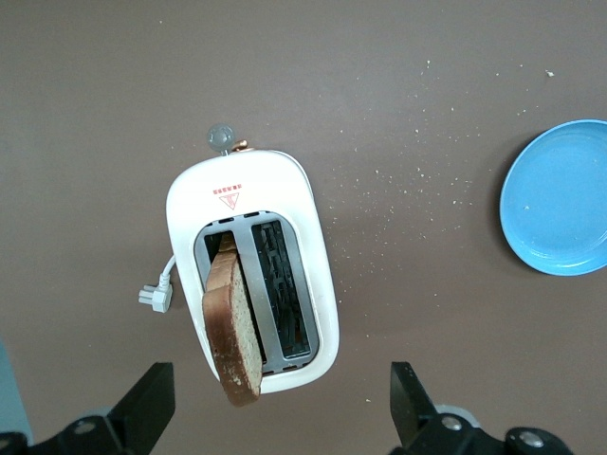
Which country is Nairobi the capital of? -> Kenya
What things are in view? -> Toaster, bread slice, blue plate, plug, crumbs, gripper jaws
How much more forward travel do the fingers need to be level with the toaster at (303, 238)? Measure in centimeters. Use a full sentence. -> In the pointing direction, the distance still to close between the jaws and the toaster at (303, 238) is 15.4 cm.
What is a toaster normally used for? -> Browning slices of bread
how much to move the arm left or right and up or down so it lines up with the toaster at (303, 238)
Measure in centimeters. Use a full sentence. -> The alignment correction needed for the toaster at (303, 238) in the gripper's frame is 0.8 cm right and 4.3 cm up.
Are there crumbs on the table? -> Yes, there are
